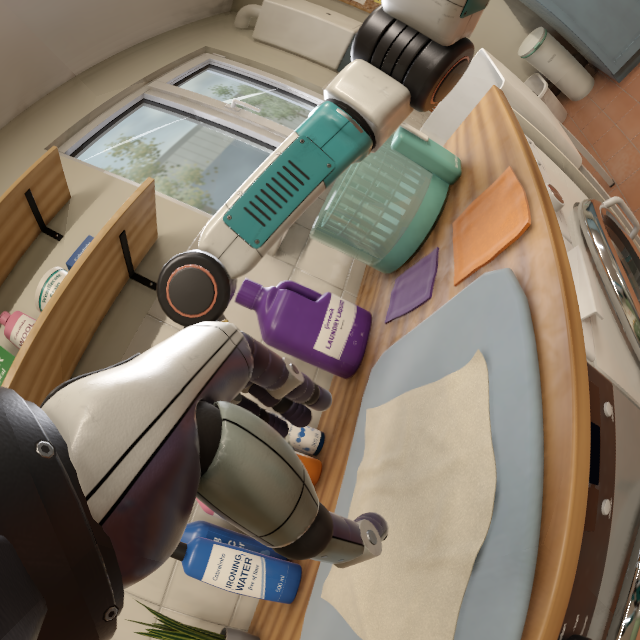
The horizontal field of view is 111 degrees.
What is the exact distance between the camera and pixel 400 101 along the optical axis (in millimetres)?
244

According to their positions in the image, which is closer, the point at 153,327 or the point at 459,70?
the point at 459,70

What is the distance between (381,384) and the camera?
502 millimetres

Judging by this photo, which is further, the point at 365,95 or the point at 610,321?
the point at 610,321

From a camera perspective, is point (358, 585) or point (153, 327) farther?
point (153, 327)

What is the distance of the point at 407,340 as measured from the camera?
48.5 cm

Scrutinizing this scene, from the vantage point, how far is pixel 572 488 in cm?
15.9

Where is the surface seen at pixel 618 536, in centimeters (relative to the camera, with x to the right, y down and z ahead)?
(32.9, 23.9, 20.0)

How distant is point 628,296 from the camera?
0.38 metres

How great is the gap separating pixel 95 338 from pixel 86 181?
20.86 inches

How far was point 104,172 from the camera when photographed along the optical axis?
867 mm

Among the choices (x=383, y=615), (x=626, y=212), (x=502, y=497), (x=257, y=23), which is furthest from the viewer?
(x=257, y=23)

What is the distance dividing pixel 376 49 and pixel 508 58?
2382 mm

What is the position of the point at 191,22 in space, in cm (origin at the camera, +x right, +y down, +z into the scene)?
(-84.9, -196.7, 144.0)

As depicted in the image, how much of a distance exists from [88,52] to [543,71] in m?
2.52

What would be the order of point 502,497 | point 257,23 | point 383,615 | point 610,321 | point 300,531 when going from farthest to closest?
1. point 257,23
2. point 610,321
3. point 383,615
4. point 502,497
5. point 300,531

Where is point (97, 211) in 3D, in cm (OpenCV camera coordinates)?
(-63.7, -31.1, 76.4)

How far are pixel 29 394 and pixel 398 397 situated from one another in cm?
64.0

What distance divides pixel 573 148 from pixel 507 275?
2.463ft

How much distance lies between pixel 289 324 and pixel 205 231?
1.246 ft

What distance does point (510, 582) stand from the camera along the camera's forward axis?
0.15 metres

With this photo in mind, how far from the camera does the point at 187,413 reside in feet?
0.23

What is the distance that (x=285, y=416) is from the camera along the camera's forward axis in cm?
18.8
